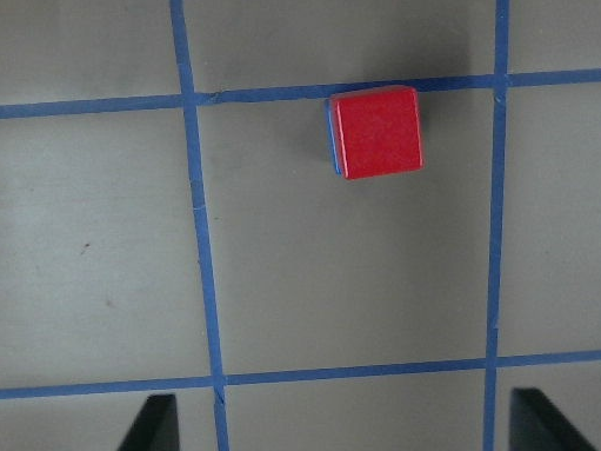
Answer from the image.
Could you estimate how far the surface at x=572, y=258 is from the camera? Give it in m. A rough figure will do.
around 0.46m

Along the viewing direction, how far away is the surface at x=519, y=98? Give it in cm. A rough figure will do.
around 42cm

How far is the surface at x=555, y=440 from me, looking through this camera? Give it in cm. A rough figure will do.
around 12cm

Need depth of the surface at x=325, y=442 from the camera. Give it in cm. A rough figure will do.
around 50cm

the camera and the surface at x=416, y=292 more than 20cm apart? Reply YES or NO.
YES

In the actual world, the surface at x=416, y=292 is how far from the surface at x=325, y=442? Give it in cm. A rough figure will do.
around 16cm

